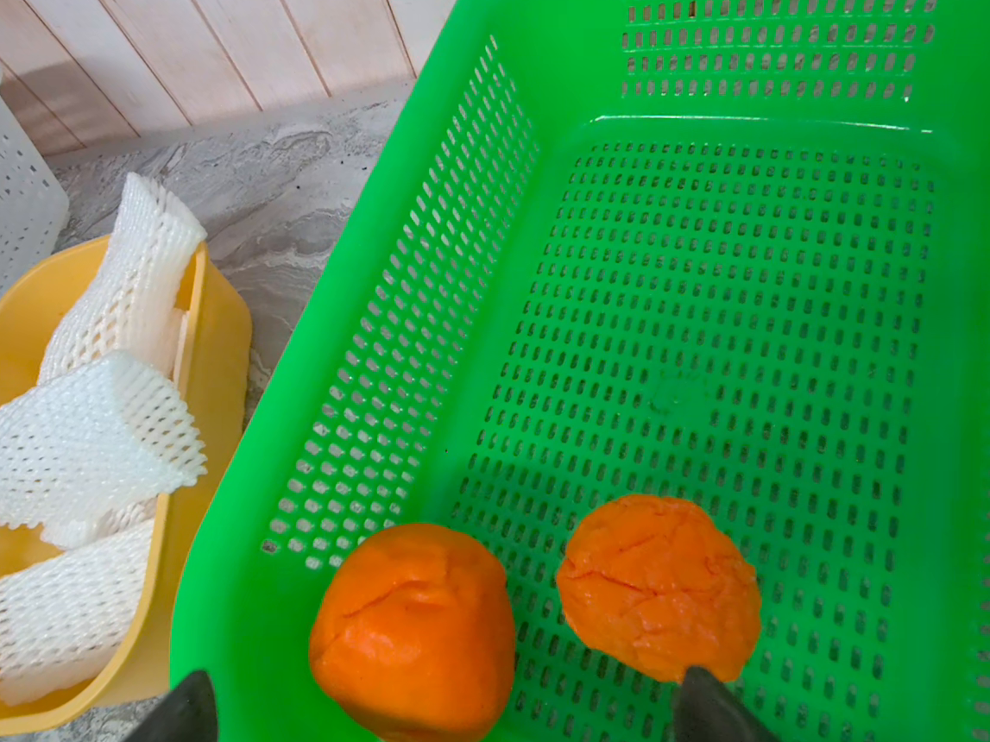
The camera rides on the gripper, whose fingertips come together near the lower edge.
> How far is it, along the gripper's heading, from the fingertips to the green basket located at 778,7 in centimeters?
~23.9 cm
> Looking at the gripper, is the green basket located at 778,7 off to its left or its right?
Right
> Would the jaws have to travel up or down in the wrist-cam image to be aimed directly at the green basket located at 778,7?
Up
